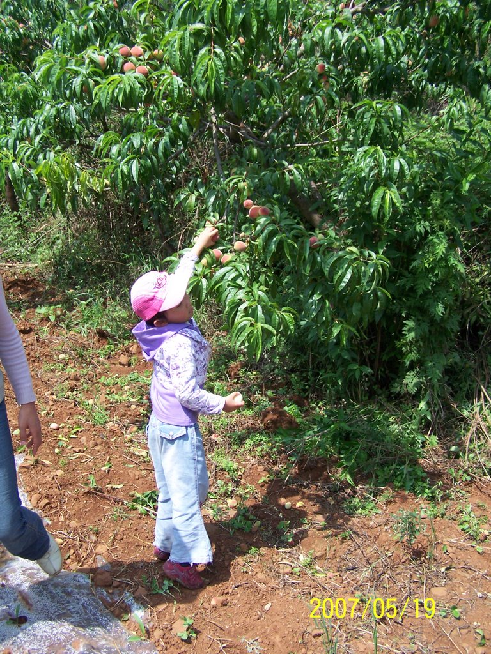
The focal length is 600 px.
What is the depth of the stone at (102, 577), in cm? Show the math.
Opposite edges: (92, 578), (112, 578)
Actual size ≈ 9.4 cm
Apparent size = 112 − 92 = 20 px
Depth = focal length × actual size ÷ apparent size = 600 × 9.4 ÷ 20 = 282.0 cm
